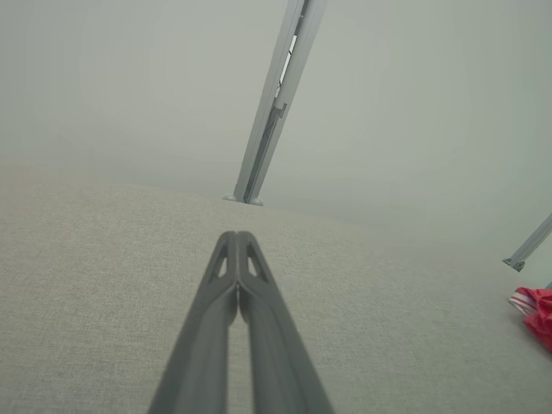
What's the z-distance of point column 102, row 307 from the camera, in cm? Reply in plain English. Estimated at 21.4 centimeters.
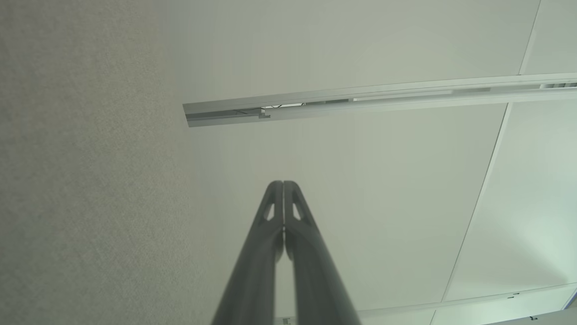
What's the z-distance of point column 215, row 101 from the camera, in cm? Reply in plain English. Estimated at 71.0 centimeters.
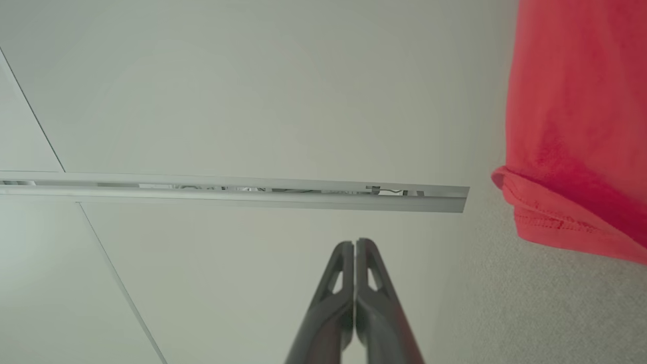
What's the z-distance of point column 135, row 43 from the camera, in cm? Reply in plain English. Estimated at 68.8 centimeters.
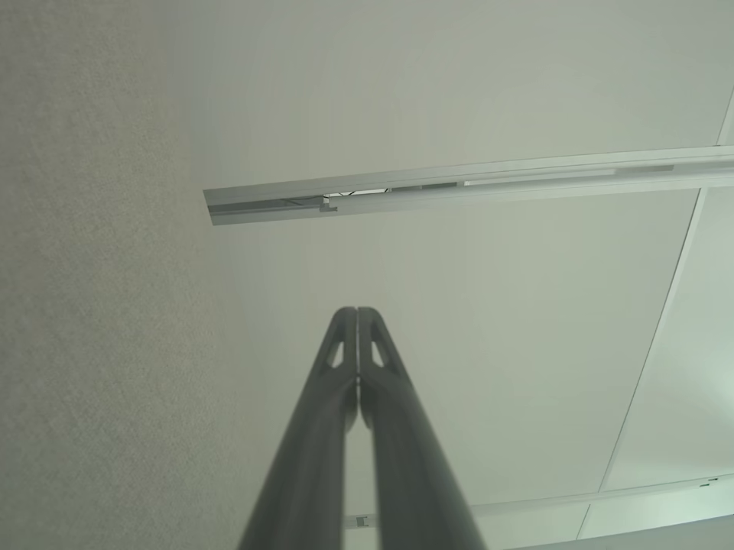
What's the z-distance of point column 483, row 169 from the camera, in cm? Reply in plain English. Estimated at 72.5 centimeters.
